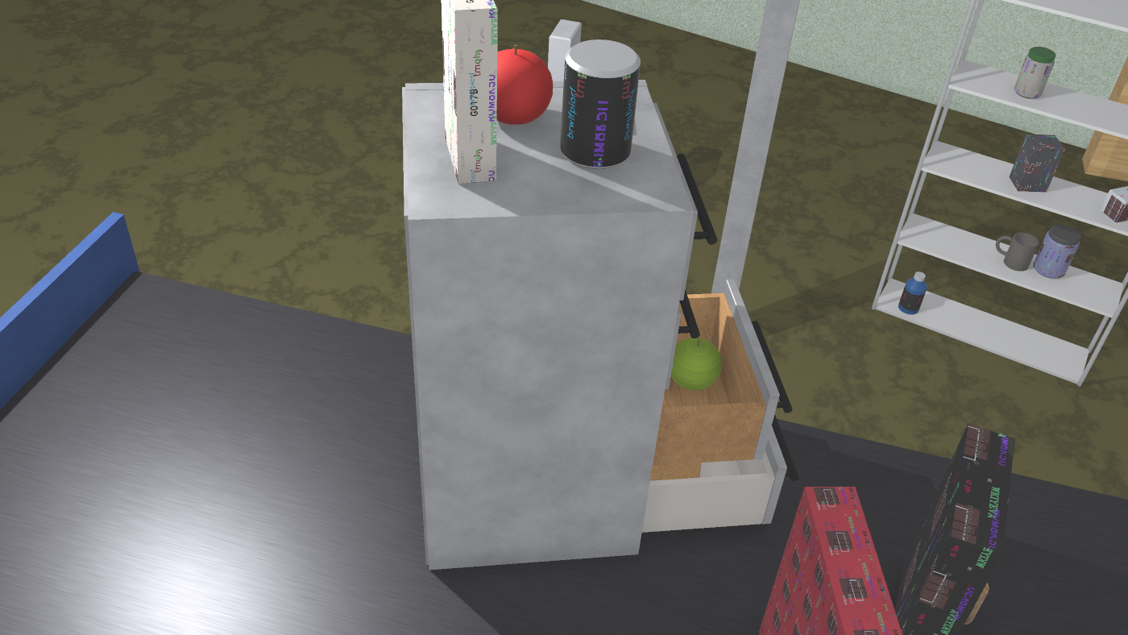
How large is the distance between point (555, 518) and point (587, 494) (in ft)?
0.190

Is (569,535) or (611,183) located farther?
(569,535)

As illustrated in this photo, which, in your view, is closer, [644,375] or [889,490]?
[644,375]

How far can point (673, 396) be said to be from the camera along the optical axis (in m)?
1.389

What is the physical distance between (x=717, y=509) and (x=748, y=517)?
0.167 feet

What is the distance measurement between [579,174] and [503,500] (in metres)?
0.439

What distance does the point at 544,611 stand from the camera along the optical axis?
1.307 m

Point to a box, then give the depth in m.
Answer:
(470,87), 0.960 m

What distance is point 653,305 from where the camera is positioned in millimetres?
1088

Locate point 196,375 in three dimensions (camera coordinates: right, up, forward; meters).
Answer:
(-0.562, -0.089, 1.587)

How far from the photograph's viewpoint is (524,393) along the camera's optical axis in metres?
1.151

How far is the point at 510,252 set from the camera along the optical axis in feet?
3.341

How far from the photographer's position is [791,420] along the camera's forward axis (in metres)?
2.761

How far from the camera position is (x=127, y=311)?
1689mm

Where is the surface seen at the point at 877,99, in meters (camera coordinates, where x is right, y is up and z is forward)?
(1.243, 0.864, 4.109)

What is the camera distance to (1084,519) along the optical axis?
146.3 centimetres

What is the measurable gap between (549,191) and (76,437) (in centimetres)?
87.4

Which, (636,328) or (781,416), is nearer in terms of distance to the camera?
(636,328)
